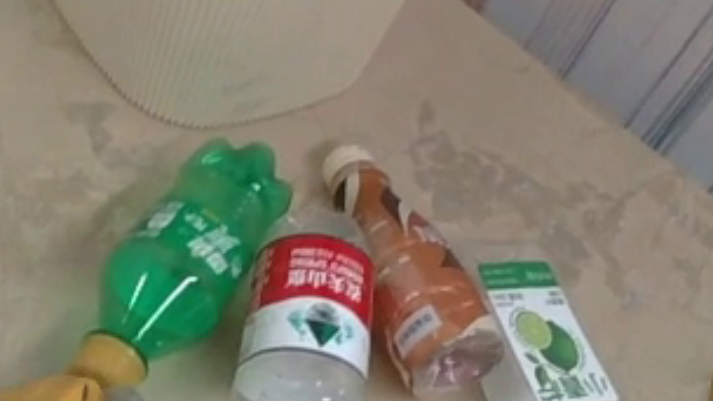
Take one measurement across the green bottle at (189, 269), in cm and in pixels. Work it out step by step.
Physical size ≈ 5.6 cm
Edges: (130, 234), (231, 295)
Size in the image = √((231 - 130)² + (295 - 234)²) = 118 px
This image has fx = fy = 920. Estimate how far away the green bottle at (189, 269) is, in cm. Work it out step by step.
Depth = focal length × physical size / size in the image = 920 × 5.6 / 118 = 43.7 cm
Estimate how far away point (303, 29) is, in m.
0.55
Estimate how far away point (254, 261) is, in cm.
46.9
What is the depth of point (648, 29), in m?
0.81
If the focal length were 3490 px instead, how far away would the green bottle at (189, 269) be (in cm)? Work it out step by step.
Depth = focal length × physical size / size in the image = 3490 × 5.6 / 118 = 165.6 cm
